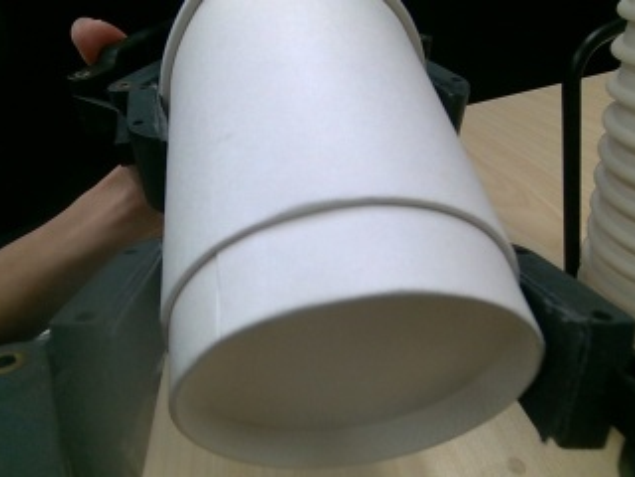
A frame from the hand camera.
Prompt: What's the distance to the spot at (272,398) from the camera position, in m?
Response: 0.070 metres

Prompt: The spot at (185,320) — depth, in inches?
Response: 2.3 inches

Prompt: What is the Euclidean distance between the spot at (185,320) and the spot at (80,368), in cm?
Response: 1.9 centimetres

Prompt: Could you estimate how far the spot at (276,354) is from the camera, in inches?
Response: 2.3 inches

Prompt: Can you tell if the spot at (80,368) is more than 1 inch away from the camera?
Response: yes

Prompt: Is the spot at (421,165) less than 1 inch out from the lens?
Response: no

